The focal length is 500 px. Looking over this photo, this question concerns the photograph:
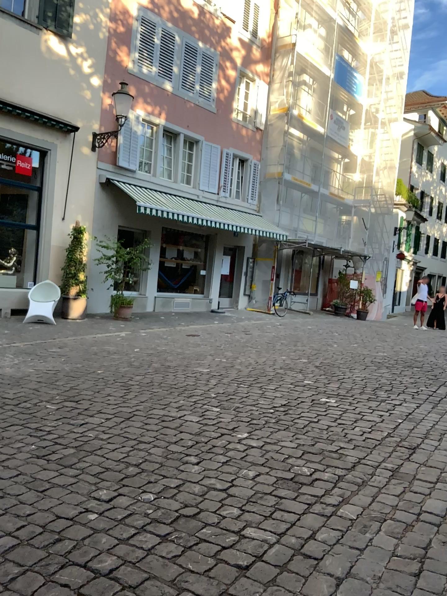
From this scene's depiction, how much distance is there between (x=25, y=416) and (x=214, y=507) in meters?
2.09

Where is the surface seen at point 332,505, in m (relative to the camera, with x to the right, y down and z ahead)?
(0.57, 1.10, 2.58)

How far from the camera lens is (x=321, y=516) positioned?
2455 millimetres

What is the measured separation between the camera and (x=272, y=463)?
3.12 m

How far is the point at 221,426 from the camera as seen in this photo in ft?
12.5

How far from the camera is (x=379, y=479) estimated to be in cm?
291

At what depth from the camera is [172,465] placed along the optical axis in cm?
305

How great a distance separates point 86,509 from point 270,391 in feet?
8.65

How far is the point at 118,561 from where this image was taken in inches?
81.3

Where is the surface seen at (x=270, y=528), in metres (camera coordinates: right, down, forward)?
(0.22, 1.11, 2.34)

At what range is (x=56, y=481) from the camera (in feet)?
9.16

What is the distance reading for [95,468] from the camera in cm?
298

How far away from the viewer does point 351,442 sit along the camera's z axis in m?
3.52

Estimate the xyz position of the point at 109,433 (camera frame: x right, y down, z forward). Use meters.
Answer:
(-0.82, 1.02, 3.59)
